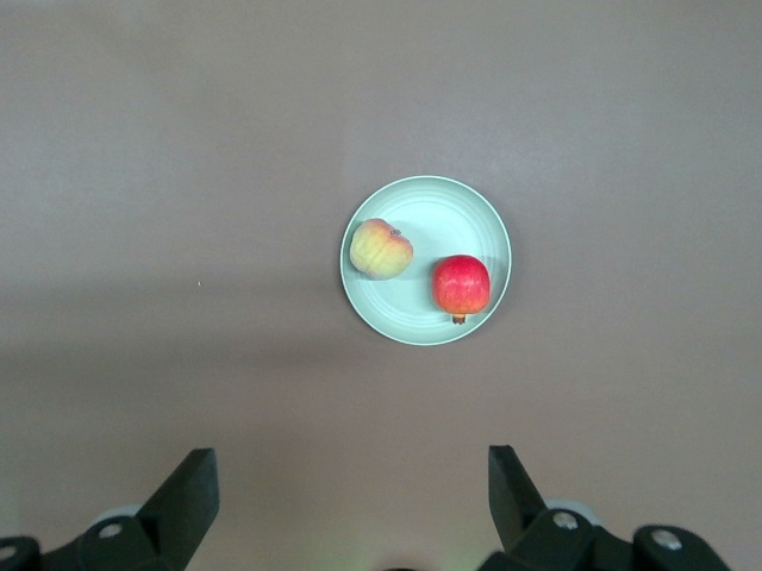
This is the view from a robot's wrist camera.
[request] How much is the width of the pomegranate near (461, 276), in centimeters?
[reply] 7.2 cm.
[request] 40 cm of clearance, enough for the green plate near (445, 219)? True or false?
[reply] True.
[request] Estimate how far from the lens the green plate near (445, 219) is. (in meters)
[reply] 0.616 m.
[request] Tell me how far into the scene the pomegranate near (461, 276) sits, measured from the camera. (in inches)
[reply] 21.8 in.
